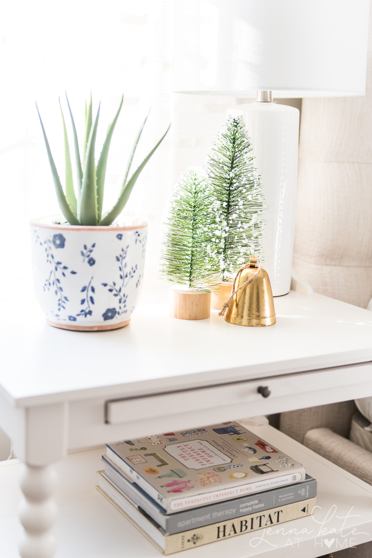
Q1. Depth estimate for the blue and white floral pot, please. Roughly is fine. Answer in a sentence.
A1. The camera is separated from the blue and white floral pot by 1.2 m.

Q2. Calculate the distance from the gold bell seen at (251,297) to the 'habitat' book seen at (209,509). Roughly is fine. Answer in a sentence.
A2. The distance from the gold bell seen at (251,297) to the 'habitat' book seen at (209,509) is 0.3 m.

Q3. Measured side to side, is the gold bell seen at (251,297) larger than 0.1 m?
A3. no

